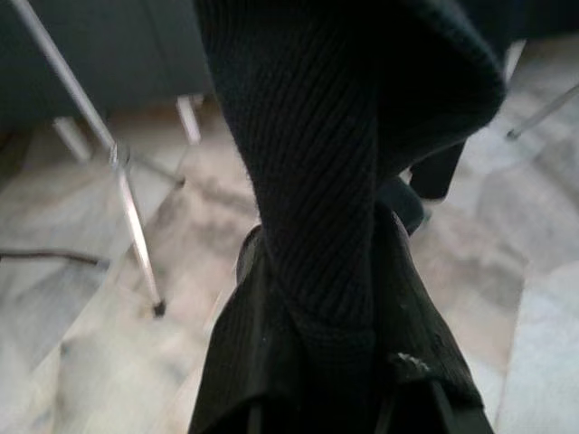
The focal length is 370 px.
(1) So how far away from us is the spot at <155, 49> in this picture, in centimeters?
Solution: About 93.1 cm.
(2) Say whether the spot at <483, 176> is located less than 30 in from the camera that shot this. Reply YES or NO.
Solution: NO.
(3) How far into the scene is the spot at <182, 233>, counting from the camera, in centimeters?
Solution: About 100.7 cm.
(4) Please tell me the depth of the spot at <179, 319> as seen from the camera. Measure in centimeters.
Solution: About 84.1 cm.
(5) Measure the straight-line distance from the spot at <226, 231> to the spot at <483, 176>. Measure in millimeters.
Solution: About 718 mm.
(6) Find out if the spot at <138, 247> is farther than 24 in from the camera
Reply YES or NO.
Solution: YES.
